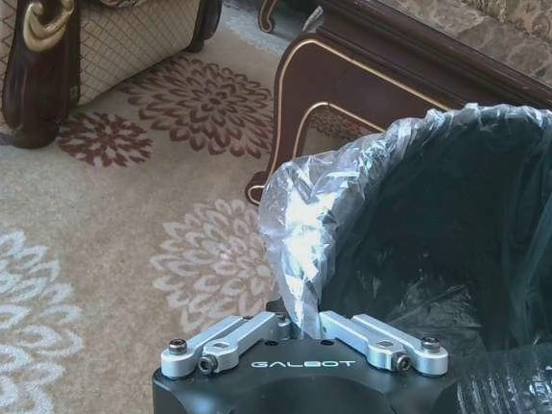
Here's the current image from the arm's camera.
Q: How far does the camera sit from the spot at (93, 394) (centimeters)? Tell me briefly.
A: About 52.2 centimeters.
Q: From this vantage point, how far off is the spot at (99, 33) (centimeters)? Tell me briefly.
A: About 83.7 centimeters from the camera.
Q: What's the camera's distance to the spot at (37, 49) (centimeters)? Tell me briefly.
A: Estimated at 67.2 centimeters.
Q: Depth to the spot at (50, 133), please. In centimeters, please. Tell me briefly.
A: The camera is 82.5 centimeters from the spot at (50, 133).
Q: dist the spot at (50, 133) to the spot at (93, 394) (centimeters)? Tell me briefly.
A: Approximately 57.5 centimeters.
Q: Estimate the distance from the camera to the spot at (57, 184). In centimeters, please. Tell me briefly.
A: 77.0 centimeters.
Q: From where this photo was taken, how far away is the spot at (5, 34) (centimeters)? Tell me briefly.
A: Approximately 63.4 centimeters.
